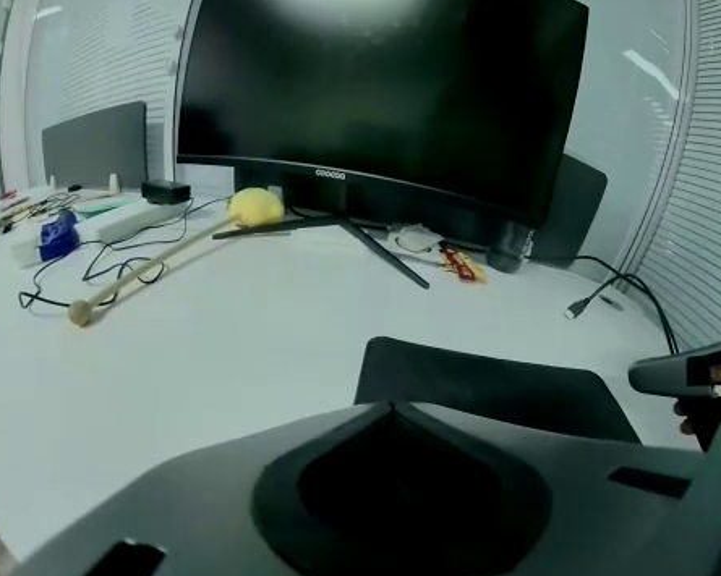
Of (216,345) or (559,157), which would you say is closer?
(216,345)

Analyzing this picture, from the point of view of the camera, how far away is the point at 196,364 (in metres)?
0.165

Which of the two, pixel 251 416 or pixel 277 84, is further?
pixel 277 84

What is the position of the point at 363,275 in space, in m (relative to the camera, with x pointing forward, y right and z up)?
(0.314, 0.004, 0.016)

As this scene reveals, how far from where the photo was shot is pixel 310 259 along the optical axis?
33.3 centimetres

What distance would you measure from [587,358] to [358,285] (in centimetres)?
30.2

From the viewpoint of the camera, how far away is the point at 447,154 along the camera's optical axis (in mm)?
278

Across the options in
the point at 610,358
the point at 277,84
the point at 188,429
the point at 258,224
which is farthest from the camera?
the point at 258,224

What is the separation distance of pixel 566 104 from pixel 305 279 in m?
0.410

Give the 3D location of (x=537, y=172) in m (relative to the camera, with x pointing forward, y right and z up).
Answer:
(0.256, 0.232, 0.157)

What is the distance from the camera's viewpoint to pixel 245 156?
13.35 inches

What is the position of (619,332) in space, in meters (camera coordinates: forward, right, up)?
(0.276, 0.433, -0.079)

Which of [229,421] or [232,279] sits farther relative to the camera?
[232,279]

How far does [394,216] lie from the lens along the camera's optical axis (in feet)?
1.570

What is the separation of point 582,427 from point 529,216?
270mm

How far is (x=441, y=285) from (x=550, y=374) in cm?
17.7

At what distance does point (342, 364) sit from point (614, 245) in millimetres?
753

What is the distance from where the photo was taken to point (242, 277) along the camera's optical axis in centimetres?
27.1

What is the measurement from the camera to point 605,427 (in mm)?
134

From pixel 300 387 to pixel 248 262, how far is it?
19.7 centimetres

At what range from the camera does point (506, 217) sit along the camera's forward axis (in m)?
0.293

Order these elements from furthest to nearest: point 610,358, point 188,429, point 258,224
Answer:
1. point 258,224
2. point 610,358
3. point 188,429

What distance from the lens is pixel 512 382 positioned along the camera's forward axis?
0.181 metres
